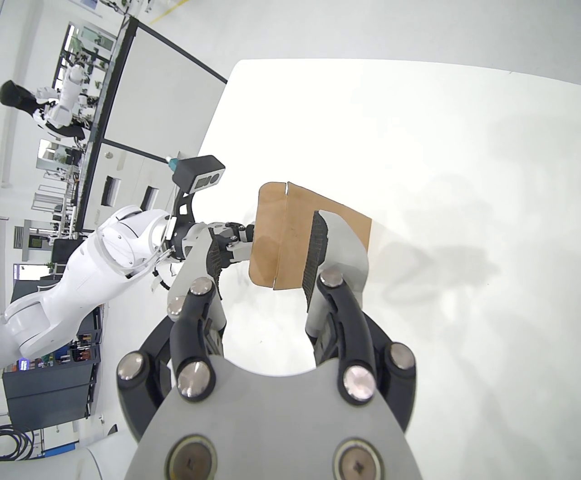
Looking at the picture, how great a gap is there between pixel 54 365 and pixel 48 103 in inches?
156.25

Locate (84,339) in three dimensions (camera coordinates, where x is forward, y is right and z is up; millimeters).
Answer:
(3598, -3385, -1822)

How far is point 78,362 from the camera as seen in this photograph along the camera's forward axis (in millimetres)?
3395

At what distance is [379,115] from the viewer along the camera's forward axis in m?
0.27

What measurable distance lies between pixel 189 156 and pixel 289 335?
79.0 centimetres

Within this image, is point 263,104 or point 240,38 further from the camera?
point 240,38

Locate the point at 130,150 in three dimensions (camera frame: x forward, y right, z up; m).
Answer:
(0.735, -0.515, 0.287)

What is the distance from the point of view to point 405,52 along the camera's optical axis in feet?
3.04

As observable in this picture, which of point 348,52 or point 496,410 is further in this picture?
point 348,52

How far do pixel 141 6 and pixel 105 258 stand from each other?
6.72 m

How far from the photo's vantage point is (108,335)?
3490 millimetres

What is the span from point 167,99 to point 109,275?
64.6 cm

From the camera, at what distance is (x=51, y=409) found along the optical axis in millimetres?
3291

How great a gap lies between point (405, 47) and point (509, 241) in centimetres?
121.0

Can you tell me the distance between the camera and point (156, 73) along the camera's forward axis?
2.143 ft

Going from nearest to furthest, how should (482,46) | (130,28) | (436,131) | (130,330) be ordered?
(436,131), (130,28), (482,46), (130,330)

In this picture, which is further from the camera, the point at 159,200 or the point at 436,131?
the point at 159,200

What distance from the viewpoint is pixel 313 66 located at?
1.184 feet

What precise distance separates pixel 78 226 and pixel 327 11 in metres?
1.78

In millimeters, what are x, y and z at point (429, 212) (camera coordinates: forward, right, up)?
(226, 159, 23)

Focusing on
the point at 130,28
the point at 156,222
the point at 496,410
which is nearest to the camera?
the point at 496,410

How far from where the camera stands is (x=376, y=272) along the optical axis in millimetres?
258

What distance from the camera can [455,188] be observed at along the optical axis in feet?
0.69
